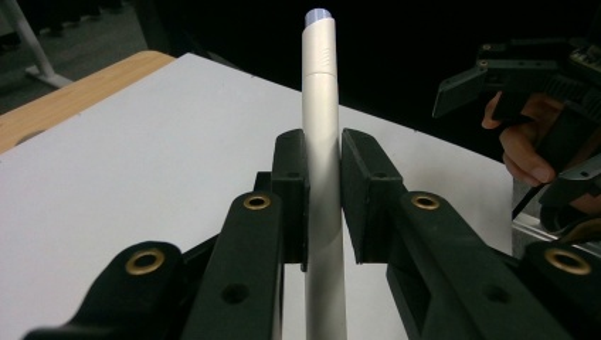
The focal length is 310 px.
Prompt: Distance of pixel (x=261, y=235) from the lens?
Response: It's roughly 0.062 m from the lens.

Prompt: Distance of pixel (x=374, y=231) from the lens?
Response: It's roughly 0.080 m from the lens.

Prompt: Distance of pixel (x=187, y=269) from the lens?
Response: It's roughly 0.065 m from the lens.

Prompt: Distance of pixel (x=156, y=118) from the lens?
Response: It's roughly 0.385 m from the lens.

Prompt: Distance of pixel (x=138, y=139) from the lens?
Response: It's roughly 0.357 m from the lens.

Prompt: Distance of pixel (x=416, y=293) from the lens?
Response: It's roughly 0.070 m from the lens.

